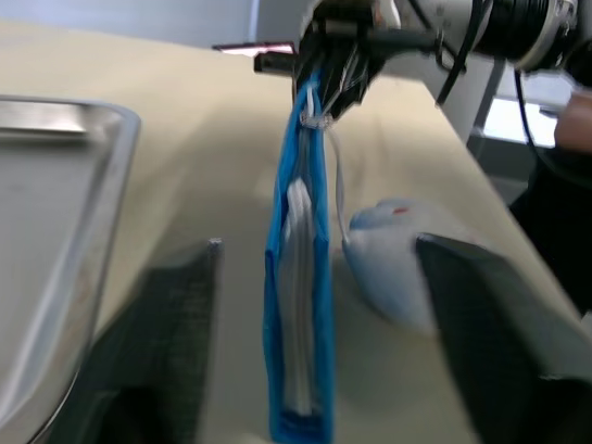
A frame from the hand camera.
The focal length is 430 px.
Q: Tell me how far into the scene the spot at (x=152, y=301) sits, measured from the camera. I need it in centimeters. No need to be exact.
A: The estimated depth of the spot at (x=152, y=301) from the camera is 7 cm.
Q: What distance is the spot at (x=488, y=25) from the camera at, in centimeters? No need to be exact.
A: The camera sees the spot at (x=488, y=25) at a depth of 31 cm.
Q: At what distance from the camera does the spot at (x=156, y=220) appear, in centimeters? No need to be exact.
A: The camera is separated from the spot at (x=156, y=220) by 24 cm.
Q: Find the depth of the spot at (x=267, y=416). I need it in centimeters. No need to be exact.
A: Along the camera's viewing axis, the spot at (x=267, y=416) is 15 cm out.
